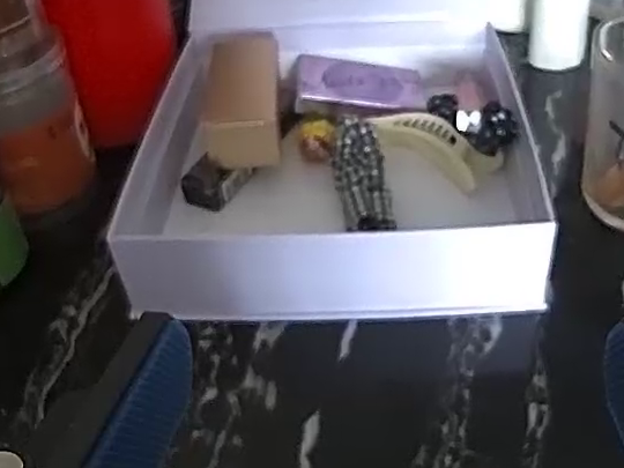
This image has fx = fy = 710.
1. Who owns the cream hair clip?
I can't tell from the photo who owns it.
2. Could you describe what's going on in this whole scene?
An open white box sits on a dark, marble-patterned surface with a mix of small items inside, including a tan box, a purple package, a cream hair clip and a black-and-white checked fabric item. Jars and other containers stand around it, with a bright red object behind on the left. Blue gripper fingers show at the lower edges of the view.
3. What's the actual width across the tan carton seen at (242, 101)? Tell me briefly.
4.8cm, roughly.
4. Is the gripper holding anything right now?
No, nothing.
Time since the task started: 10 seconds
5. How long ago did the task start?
The task started 10 seconds ago.
